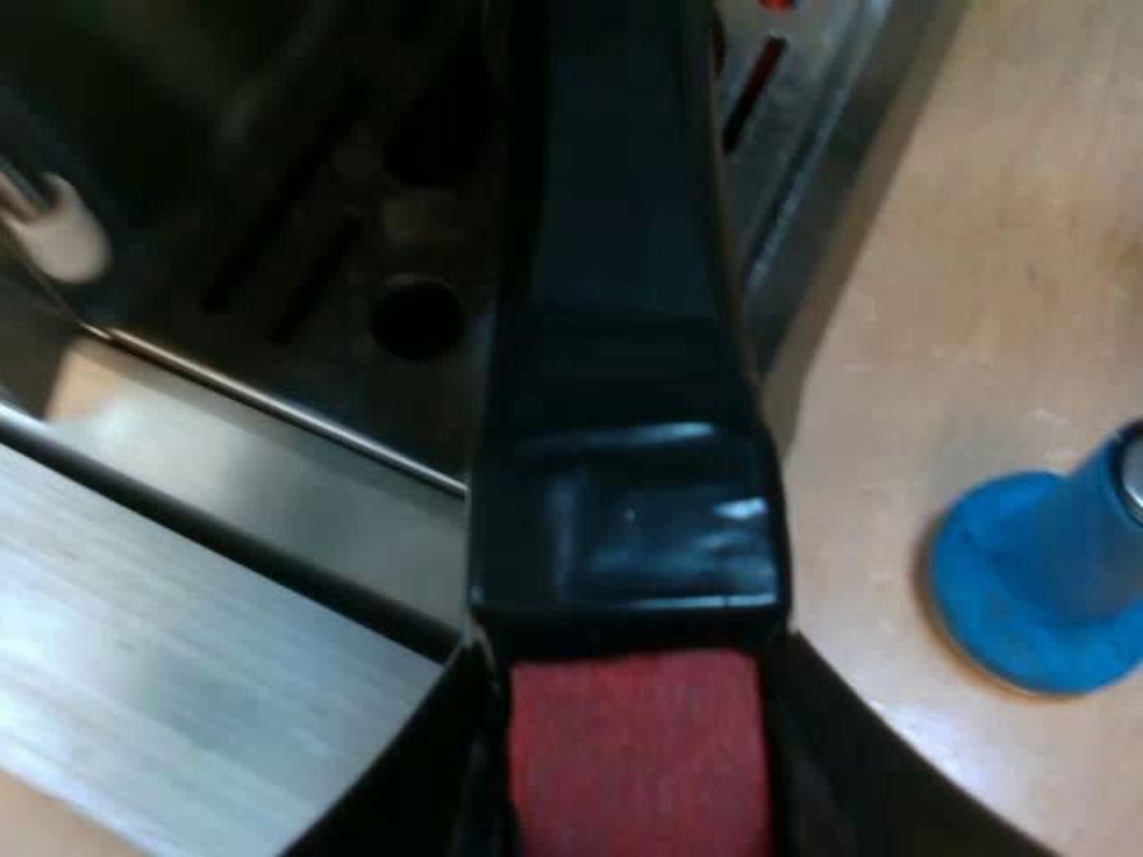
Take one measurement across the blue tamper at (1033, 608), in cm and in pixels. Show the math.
True span ≈ 4.9 cm
Edge pixels: (1033, 472), (1033, 690)
Apparent span = 690 - 472 = 218 px
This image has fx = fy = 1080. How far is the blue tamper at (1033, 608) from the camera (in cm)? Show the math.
Distance = focal length · true span / apparent span = 1080 · 4.9 / 218 = 24.3 cm
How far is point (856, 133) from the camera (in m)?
0.237
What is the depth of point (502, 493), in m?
0.085
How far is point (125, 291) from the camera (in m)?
0.217
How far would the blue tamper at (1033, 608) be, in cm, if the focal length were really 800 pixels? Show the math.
Distance = focal length · true span / apparent span = 800 · 4.9 / 218 = 18.0 cm
